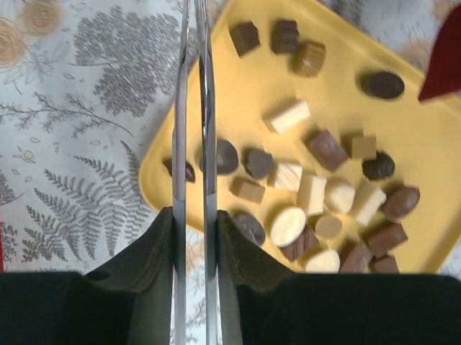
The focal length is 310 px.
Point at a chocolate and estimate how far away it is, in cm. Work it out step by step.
Location: (325, 147)
Endpoints: (315, 135), (339, 166)
Span in pixels = √((339 - 315)² + (166 - 135)²) = 39 px
Physical span ≈ 3.6 cm
Depth = focal length × physical span / span in pixels = 310 × 3.6 / 39 = 28.6 cm
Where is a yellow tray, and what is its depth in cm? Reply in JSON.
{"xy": [444, 141], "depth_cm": 29.6}
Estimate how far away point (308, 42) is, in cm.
24.7
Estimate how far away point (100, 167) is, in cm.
27.4
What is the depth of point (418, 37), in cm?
28.0
